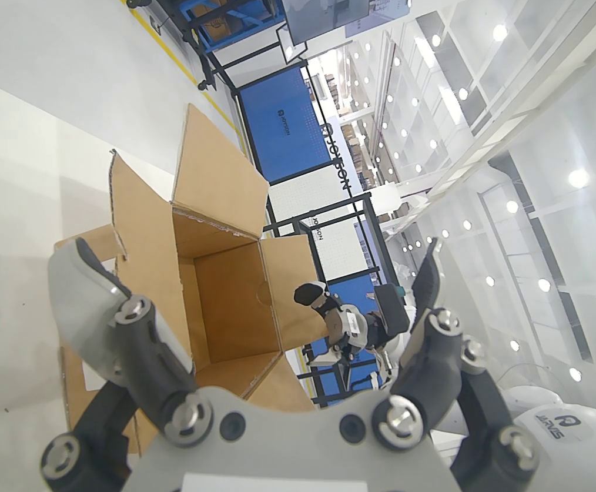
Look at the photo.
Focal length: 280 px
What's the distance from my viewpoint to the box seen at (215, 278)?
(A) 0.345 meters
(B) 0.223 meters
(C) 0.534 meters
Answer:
(C) 0.534 meters
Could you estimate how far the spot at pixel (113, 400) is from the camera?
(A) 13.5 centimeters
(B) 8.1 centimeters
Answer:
(B) 8.1 centimeters
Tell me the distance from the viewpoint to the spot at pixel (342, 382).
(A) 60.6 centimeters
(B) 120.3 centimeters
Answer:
(B) 120.3 centimeters
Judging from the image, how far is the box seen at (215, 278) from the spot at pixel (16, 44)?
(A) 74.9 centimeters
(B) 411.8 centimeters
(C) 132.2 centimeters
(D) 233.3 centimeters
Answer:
(C) 132.2 centimeters
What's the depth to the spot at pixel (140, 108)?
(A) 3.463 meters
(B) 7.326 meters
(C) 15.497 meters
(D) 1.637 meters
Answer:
(D) 1.637 meters
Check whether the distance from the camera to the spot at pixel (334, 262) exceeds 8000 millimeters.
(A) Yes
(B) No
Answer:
(B) No
